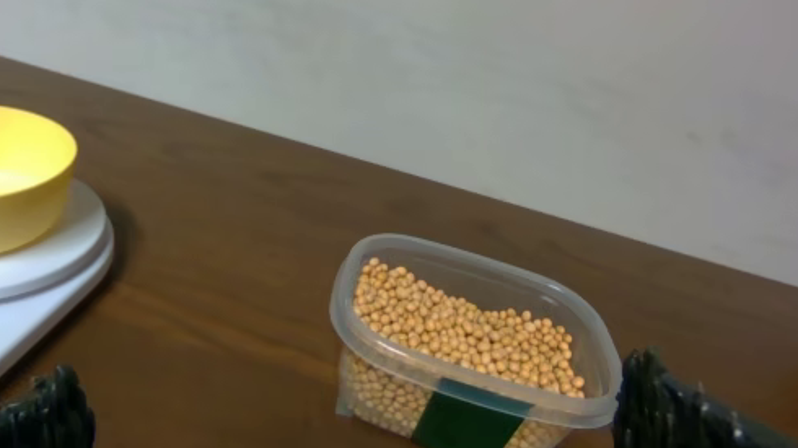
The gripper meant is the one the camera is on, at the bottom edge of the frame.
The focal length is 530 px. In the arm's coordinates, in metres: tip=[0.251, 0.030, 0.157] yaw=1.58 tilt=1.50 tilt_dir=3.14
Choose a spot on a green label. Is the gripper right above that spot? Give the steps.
Green label: pixel (464, 430)
Spot straight below the gripper: below the picture
Gap right in the picture: about 0.093 m
Gap up in the picture: about 0.126 m
Picture right, in the arm's axes = (cos(yaw), sin(yaw)) = (cos(1.58), sin(1.58)) = (-0.009, 1.000)
Picture up, in the arm's axes = (-sin(yaw), cos(yaw)) = (-1.000, -0.009)
Move = gap right * picture right + gap up * picture up = 0.093 * (-0.009, 1.000) + 0.126 * (-1.000, -0.009) = (-0.127, 0.092) m
Target = tip + move = (0.251, 0.030) + (-0.127, 0.092) = (0.124, 0.122) m
Length of the move = sqrt((-0.127)^2 + 0.092^2) = 0.157 m
Lined up (within 0.02 m)? 0.157 >= 0.02, so no
